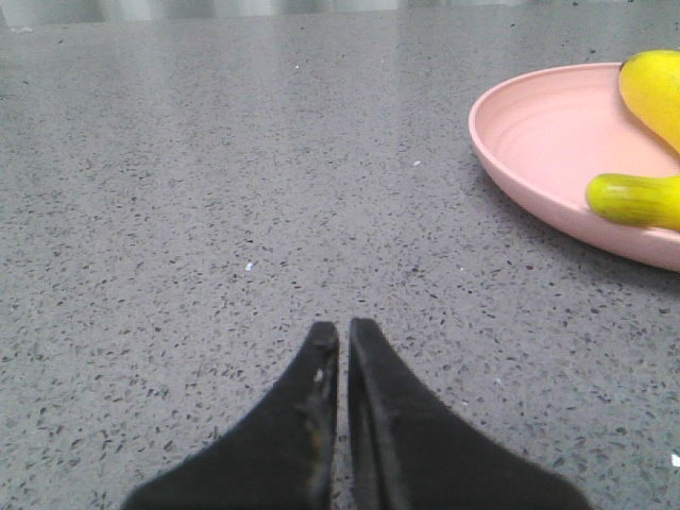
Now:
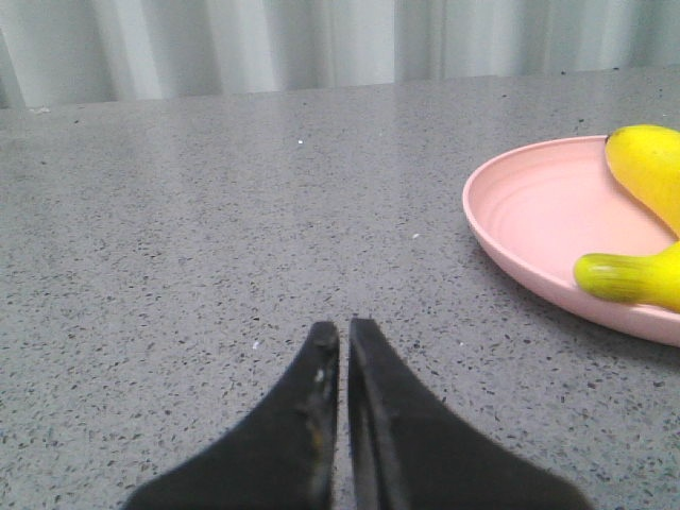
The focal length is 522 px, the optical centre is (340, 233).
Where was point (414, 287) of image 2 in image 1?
[415, 213]
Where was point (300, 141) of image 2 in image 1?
[296, 66]
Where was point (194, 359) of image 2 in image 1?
[185, 279]
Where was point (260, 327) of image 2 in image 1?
[254, 249]
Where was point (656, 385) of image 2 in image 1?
[661, 311]
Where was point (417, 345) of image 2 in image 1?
[415, 270]
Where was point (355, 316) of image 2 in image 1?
[352, 240]
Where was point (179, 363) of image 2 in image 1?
[169, 283]
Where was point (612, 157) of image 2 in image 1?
[626, 85]
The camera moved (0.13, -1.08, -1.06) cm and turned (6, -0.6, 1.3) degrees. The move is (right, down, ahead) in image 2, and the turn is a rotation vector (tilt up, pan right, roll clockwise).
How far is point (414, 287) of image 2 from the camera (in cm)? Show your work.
Same point in image 1: (415, 213)
Lens distortion: small
With the camera's turn undone = (415, 213) rotated by (-6, 0.6, -1.3) degrees = (421, 266)
Parallax in y = 266 - 287 = -21 px
Pixels from centre = 266 - 233 = 33 px
Depth = (focal length * move down - pixels from centre * move ahead) / parallax = (522 * (-1.08) - 33 * (-1.06)) / (-21) = (-563.76 - (-34.98)) / (-21) = -528.78 / (-21) = 25.2 cm
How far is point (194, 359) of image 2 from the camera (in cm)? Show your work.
Same point in image 1: (185, 279)
Lens distortion: small
With the camera's turn undone = (185, 279) rotated by (-6, 0.6, -1.3) degrees = (190, 338)
Parallax in y = 338 - 359 = -21 px
Pixels from centre = 338 - 233 = 105 px
Depth = (focal length * move down - pixels from centre * move ahead) / parallax = (522 * (-1.08) - 105 * (-1.06)) / (-21) = (-563.76 - (-111.3)) / (-21) = -452.46 / (-21) = 21.5 cm
